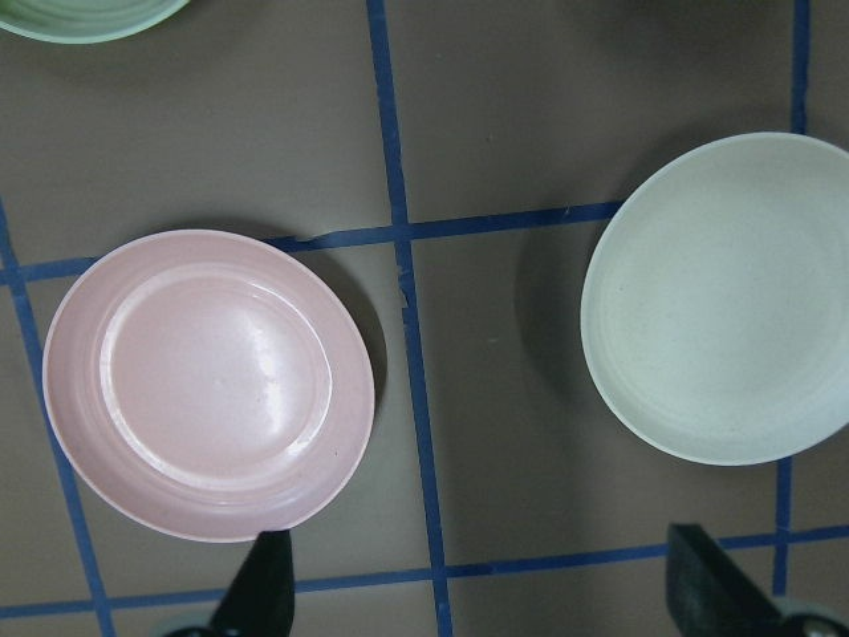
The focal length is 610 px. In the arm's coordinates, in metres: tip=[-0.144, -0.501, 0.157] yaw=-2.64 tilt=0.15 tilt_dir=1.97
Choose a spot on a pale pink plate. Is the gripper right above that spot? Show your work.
Pale pink plate: at (210, 384)
Spot straight below the gripper: (454, 334)
Error right in the picture ≈ -0.139 m
Error up in the picture ≈ -0.025 m
Picture right, in the arm's axes = (cos(yaw), sin(yaw)) = (cos(-2.64), sin(-2.64)) = (-0.877, -0.481)
Picture up, in the arm's axes = (-sin(yaw), cos(yaw)) = (0.481, -0.877)
Move = error right * picture right + error up * picture up = -0.139 * (-0.877, -0.481) + (-0.025) * (0.481, -0.877) = (0.110, 0.089) m
Goal = tip + move = (-0.144, -0.501) + (0.110, 0.089) = (-0.034, -0.412) m
Length of the move = sqrt(0.110^2 + 0.089^2) = 0.141 m
Lined up (within 0.02 m)? 0.141 >= 0.02, so no
